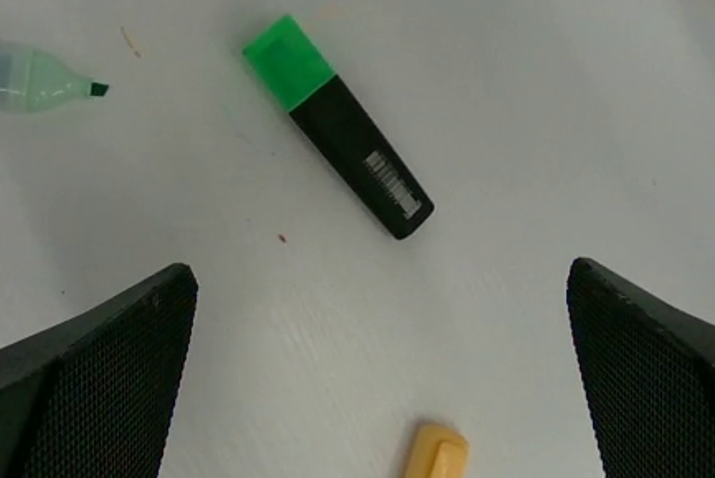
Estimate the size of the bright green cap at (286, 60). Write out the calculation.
Physical span ≈ 3.0 cm
Endpoints: (265, 33), (312, 93)
Span in the image = √((312 − 265)² + (93 − 33)²) = 76 px
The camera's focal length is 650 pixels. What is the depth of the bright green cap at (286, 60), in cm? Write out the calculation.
Distance from the camera = focal length × physical span ÷ span in the image = 650 × 3.0 ÷ 76 = 25.7 cm
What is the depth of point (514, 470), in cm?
29.8
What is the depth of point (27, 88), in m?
0.227
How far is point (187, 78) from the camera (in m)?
0.259
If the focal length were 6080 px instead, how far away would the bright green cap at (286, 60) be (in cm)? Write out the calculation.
Distance from the camera = focal length × physical span ÷ span in the image = 6080 × 3.0 ÷ 76 = 240.0 cm
